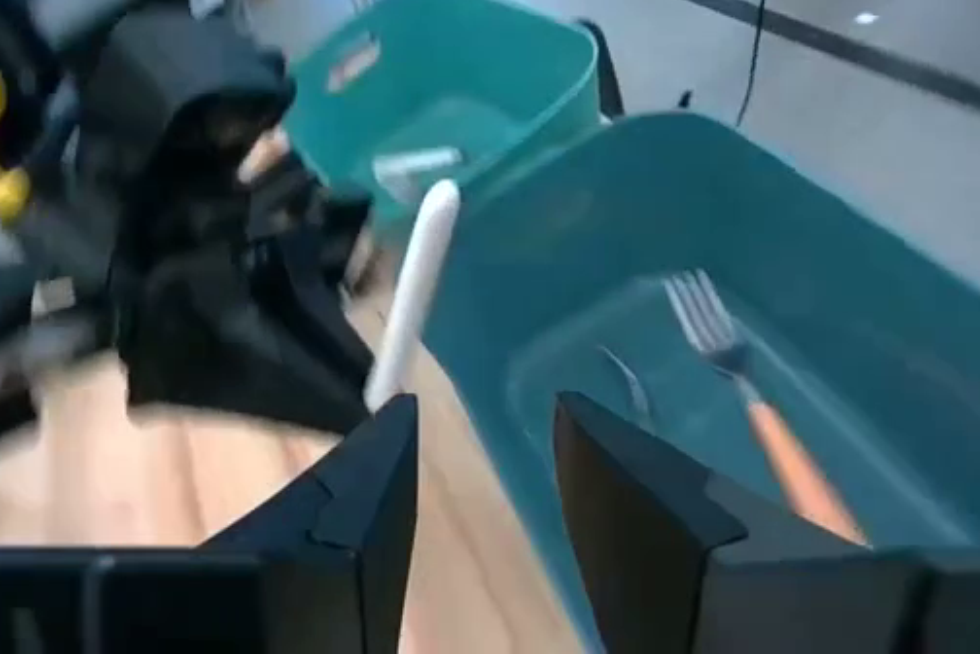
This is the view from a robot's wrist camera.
**Question:** If the white handle at pixel 440,207 and the pale orange handle at pixel 815,499 were lined up directly in front of the lens without changing how far each is from it, which would stay fully visible, the pale orange handle at pixel 815,499 or the white handle at pixel 440,207?
**Answer:** the white handle

**Question:** To stretch a string straight from the camera to one object, which needs the shorter string, the white handle at pixel 440,207 or the pale orange handle at pixel 815,499?
**Answer:** the white handle

**Question:** A gripper heading camera-left to come level with the pale orange handle at pixel 815,499 halts here. Which error is this, stopped short or overshot?
**Answer:** overshot

**Question:** In the camera's image, would moving the pale orange handle at pixel 815,499 straight to the left head it toward the white handle at pixel 440,207?
**Answer:** yes

